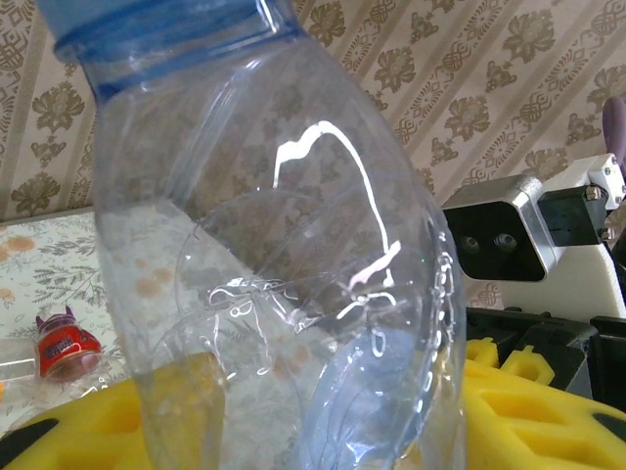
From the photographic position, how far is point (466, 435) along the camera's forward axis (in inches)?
2.37

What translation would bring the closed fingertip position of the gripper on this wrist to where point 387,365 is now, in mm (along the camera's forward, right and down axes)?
(-32, 10, -13)

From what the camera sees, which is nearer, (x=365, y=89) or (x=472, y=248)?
(x=472, y=248)

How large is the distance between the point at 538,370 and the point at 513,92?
1.797 feet

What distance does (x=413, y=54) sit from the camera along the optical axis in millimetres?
602

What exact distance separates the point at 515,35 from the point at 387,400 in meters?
0.647

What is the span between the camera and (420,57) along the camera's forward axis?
59.9 cm

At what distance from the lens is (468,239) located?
172mm

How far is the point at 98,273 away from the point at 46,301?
0.080m

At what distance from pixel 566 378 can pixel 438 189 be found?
1.760ft

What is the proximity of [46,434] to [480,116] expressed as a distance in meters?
0.645

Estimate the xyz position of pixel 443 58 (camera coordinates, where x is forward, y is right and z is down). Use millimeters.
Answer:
(588, 198, -276)

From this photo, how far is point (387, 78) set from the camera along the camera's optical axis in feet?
2.045

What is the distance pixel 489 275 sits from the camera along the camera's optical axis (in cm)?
17.6

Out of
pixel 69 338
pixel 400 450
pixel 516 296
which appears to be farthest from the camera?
pixel 69 338

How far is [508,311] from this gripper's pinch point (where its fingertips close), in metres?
0.126

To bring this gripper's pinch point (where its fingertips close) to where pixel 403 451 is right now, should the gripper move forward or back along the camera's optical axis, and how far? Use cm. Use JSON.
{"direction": "back", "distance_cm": 3.4}

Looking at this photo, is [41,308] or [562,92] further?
[562,92]

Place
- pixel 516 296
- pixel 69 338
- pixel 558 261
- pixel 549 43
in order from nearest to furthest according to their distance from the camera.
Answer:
pixel 558 261 → pixel 516 296 → pixel 69 338 → pixel 549 43

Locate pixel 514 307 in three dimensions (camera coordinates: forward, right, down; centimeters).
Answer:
(18.8, 9.8, 3.6)

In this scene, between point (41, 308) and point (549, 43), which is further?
point (549, 43)

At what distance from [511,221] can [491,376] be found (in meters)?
0.092

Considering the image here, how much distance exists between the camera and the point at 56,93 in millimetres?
472

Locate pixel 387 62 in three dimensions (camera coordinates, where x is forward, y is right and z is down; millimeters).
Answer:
(617, 116, -282)

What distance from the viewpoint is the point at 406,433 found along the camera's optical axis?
0.060 meters

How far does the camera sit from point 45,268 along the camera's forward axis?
0.476m

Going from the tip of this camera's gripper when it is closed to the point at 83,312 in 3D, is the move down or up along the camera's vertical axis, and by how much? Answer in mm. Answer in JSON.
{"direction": "down", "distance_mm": 59}
